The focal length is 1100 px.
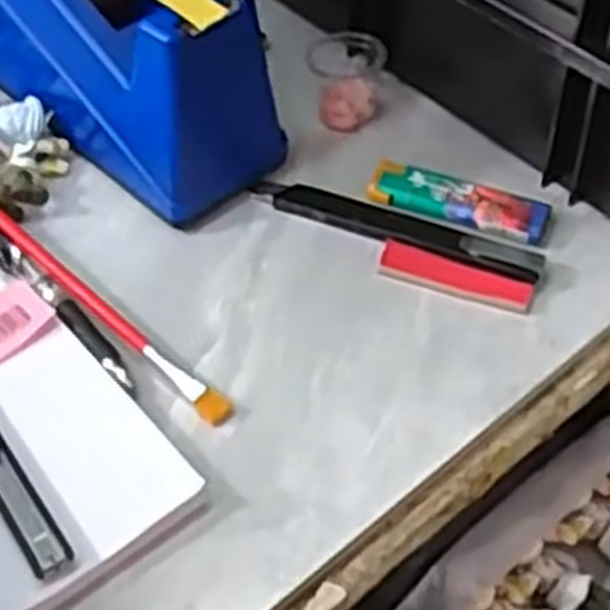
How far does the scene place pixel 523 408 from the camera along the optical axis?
43.4cm

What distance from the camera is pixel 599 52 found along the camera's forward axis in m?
0.419

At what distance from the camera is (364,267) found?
1.541 ft

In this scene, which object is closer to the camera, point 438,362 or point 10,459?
point 10,459

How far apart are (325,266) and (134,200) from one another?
0.321 feet

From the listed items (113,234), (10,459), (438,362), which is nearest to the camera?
(10,459)

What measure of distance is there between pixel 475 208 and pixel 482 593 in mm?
166

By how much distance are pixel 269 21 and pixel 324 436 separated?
25.9 cm

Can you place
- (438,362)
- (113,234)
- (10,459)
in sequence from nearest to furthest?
(10,459), (438,362), (113,234)

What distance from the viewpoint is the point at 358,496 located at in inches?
15.87

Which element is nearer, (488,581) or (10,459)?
(10,459)

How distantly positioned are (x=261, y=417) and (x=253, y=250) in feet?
0.287

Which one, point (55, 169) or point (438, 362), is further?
point (55, 169)

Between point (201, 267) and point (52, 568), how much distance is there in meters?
0.156

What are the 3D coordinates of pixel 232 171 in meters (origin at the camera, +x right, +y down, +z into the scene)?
(-0.032, -0.059, 0.485)

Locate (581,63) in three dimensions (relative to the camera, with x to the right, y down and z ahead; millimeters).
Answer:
(105, -92, 425)

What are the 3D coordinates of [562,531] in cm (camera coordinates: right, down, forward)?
(11.5, 10.2, 50.9)

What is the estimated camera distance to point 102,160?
51.6 centimetres

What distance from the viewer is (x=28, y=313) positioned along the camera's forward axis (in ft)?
1.448

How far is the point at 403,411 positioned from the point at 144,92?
166mm

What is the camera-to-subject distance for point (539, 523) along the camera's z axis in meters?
0.507

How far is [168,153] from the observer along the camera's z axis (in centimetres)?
45.2

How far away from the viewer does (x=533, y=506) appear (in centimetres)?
51.1
